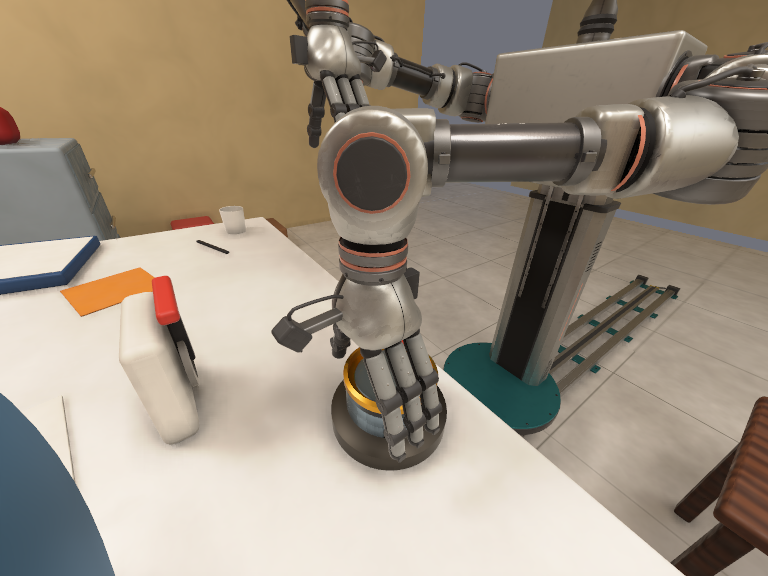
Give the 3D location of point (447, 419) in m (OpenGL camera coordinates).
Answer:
(0.086, -0.177, -0.408)

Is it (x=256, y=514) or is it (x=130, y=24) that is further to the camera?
(x=130, y=24)

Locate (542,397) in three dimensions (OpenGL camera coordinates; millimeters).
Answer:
(583, -403, -1113)

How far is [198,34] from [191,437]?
10.128 feet

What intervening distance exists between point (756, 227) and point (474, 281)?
3.761 metres

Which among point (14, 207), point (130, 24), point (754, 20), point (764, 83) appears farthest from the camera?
point (754, 20)

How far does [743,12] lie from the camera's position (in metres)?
3.147

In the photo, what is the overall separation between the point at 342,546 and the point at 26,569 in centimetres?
28.7

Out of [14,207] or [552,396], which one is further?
[14,207]

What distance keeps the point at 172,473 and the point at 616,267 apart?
3.328m

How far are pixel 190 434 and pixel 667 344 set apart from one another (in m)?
2.386

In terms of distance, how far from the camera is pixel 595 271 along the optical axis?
2.618m

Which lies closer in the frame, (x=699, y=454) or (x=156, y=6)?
(x=699, y=454)

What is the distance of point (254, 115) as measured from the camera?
2728mm

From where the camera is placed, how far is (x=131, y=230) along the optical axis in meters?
2.563

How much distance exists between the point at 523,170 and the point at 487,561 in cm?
35.7

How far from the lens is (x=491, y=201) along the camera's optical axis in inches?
183.08

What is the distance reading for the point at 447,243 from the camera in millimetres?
3089

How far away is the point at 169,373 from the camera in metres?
0.326

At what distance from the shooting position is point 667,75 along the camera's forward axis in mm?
517

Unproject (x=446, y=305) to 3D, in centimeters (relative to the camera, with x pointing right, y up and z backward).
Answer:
(43.1, -12.1, -208.7)

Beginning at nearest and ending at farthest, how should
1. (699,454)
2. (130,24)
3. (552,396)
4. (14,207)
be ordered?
(552,396) → (699,454) → (14,207) → (130,24)

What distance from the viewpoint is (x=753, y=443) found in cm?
69.1
